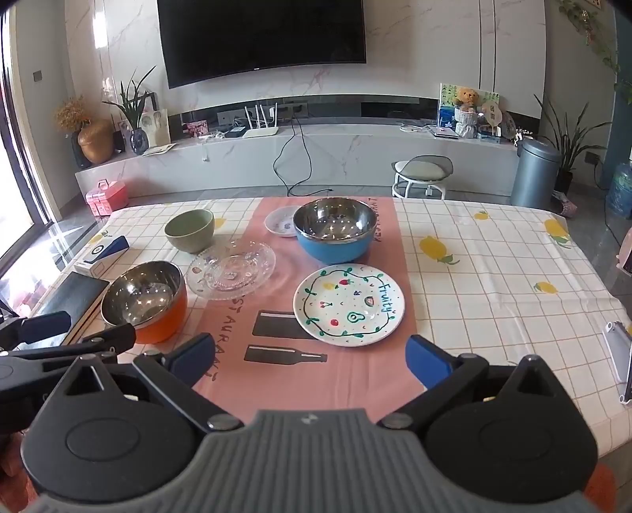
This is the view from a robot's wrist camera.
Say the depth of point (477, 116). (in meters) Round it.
1.3
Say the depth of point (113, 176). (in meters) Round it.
1.7
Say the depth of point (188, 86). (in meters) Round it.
1.5
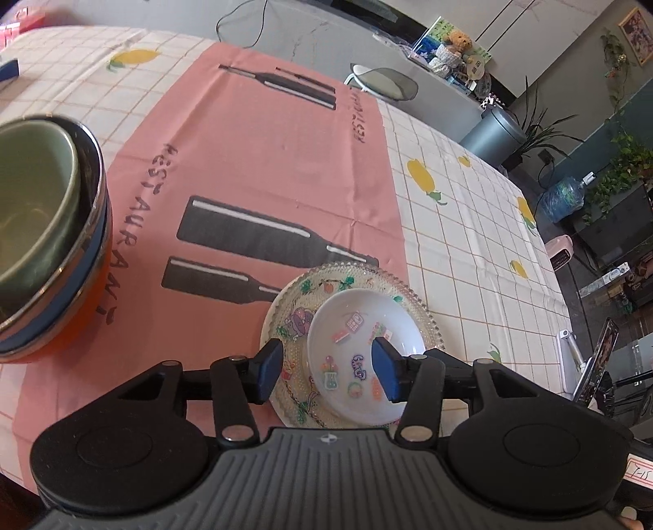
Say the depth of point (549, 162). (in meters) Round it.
1.7
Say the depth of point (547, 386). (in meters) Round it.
0.3
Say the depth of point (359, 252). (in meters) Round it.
0.3
